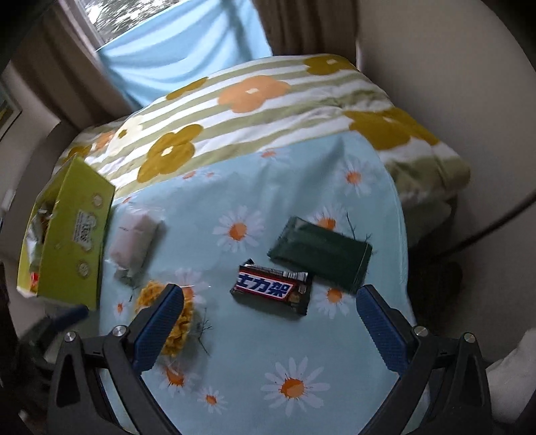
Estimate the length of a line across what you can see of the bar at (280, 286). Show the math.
Physical span ≈ 7.2 cm
Edges: (238, 274), (310, 296)
Span in the image = √((310 − 238)² + (296 − 274)²) = 75 px
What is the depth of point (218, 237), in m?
0.237
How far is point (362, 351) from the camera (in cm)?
15.0
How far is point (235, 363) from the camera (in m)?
0.171
